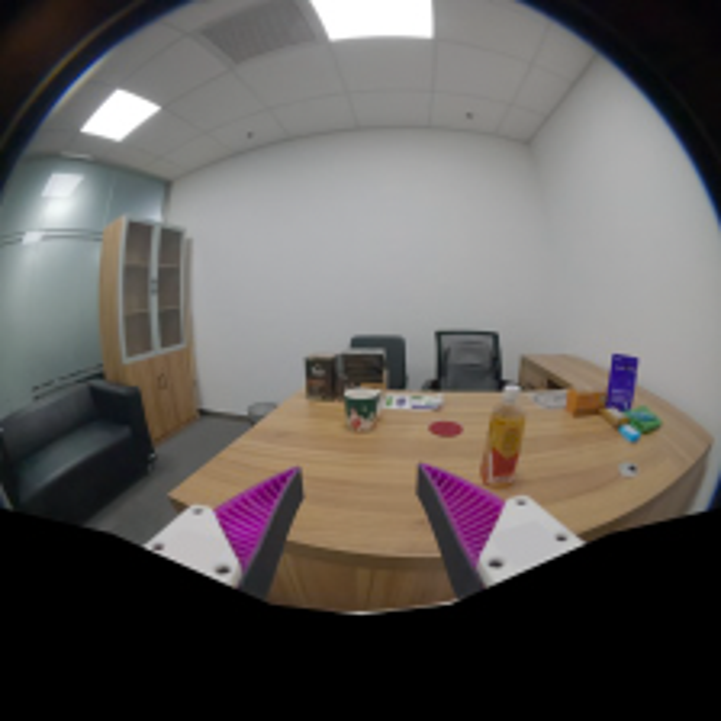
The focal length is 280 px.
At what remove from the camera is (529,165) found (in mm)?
1600

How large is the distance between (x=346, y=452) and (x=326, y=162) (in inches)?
85.41

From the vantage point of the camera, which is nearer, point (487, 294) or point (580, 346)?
point (580, 346)

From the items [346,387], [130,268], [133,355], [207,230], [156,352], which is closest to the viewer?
[346,387]

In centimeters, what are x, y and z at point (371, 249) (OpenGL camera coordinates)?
(6.9, 79.4, -193.9)

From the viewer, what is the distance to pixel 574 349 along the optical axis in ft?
5.08

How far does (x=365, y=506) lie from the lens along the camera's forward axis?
0.42 meters

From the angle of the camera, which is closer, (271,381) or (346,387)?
(346,387)

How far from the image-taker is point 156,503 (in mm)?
1091

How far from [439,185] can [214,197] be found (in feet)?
6.38

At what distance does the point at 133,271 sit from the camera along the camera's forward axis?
1.47 meters

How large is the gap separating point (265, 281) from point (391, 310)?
3.313 ft

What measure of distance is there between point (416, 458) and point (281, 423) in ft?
1.27

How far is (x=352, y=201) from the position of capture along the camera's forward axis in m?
1.88

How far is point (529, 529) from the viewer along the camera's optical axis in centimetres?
6.7

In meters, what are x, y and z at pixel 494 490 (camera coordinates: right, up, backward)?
(0.237, -0.238, -0.426)

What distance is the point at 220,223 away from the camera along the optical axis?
2019mm
